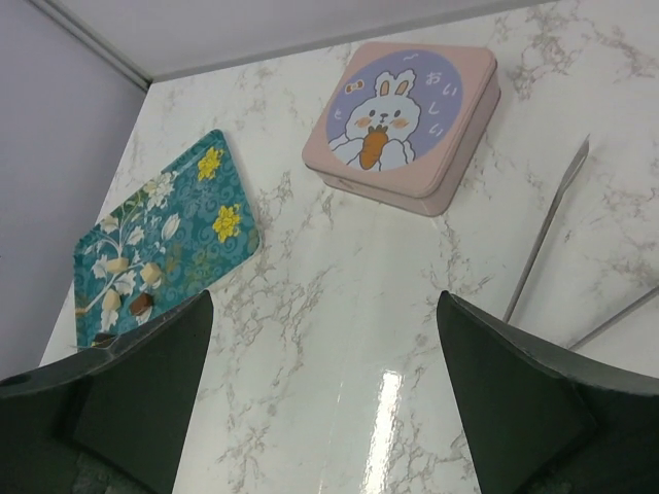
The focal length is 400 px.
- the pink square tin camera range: 17.4in
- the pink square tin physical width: 7.4in
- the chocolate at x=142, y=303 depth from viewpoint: 23.8in
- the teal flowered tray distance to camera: 25.1in
